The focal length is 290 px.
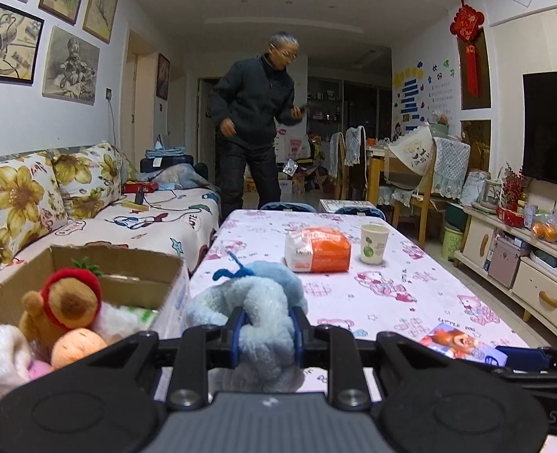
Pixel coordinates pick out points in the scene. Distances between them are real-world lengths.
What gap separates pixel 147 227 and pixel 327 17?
8.734 ft

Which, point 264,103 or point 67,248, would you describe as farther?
point 264,103

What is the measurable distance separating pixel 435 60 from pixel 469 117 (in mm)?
747

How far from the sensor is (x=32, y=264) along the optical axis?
0.729ft

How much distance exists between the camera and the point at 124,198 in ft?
4.444

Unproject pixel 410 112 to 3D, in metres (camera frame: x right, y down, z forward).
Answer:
(1.324, -1.161, 2.489)

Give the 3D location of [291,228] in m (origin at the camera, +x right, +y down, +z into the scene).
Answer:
(0.035, 0.006, 0.751)

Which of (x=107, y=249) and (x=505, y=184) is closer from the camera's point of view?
(x=107, y=249)

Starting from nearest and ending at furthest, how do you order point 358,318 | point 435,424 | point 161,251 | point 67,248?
point 435,424, point 67,248, point 358,318, point 161,251

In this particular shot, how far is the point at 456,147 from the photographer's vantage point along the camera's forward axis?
1523 millimetres

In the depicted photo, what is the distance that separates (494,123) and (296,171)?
268.8 cm

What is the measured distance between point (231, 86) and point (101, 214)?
0.916 meters

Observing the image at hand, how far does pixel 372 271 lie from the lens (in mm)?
501

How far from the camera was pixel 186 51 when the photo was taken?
320.7 cm

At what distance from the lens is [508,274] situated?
3.308 ft

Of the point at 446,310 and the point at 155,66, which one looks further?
the point at 155,66

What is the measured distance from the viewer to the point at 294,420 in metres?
0.050

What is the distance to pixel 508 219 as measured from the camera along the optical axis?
105.7 cm

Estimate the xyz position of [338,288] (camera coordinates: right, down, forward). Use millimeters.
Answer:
(94, 95, 431)

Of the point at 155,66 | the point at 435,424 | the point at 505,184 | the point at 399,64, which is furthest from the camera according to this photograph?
the point at 399,64

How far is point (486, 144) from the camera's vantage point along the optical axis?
4.849 ft

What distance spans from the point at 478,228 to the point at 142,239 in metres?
1.606

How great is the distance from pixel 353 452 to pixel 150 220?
3.823ft
